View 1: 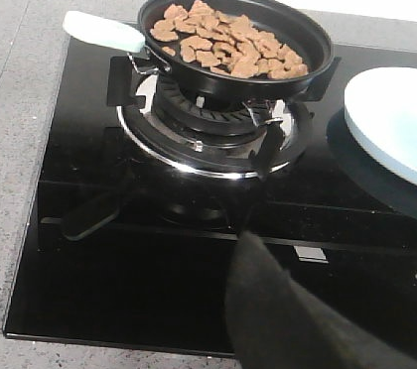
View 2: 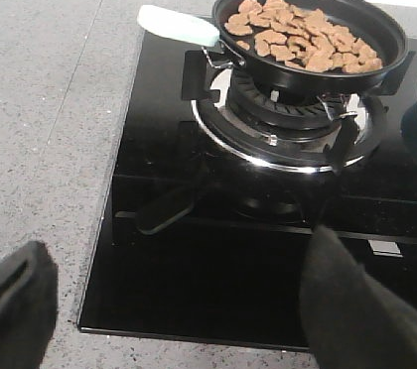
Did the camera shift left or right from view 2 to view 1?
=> Right.
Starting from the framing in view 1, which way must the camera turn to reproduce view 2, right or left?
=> Left.
